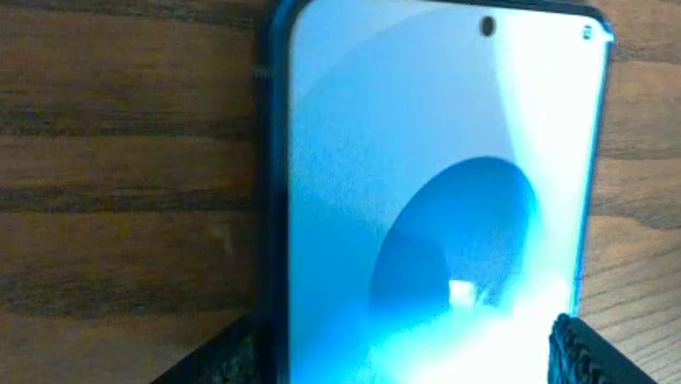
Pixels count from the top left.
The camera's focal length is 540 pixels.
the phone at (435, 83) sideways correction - Right by 0.4 centimetres
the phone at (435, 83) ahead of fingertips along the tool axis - 1.3 centimetres
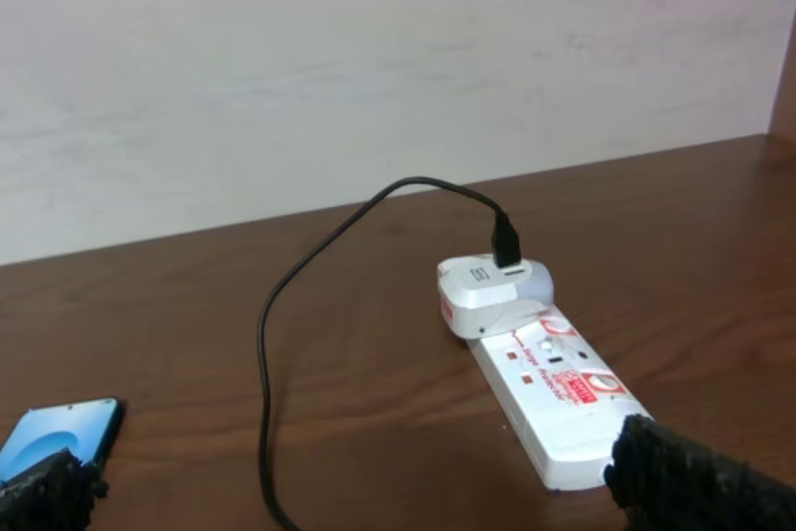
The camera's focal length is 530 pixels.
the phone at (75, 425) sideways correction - Left by 16.6 centimetres
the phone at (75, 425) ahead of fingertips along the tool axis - 20.2 centimetres
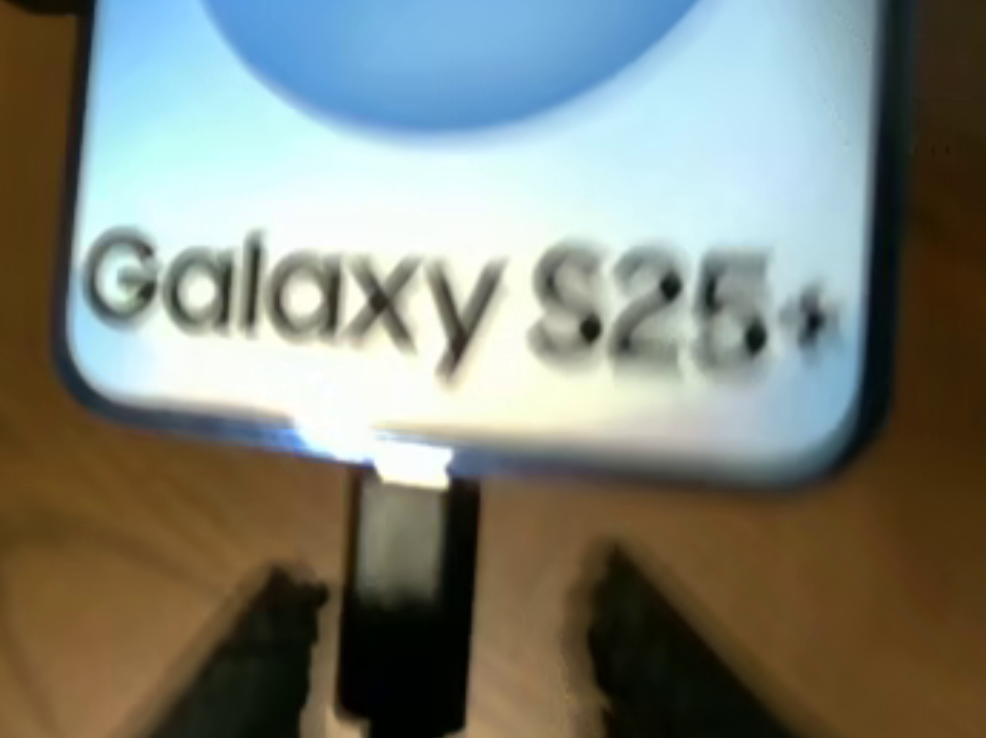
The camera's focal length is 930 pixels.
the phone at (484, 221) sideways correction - Right by 0.5 centimetres
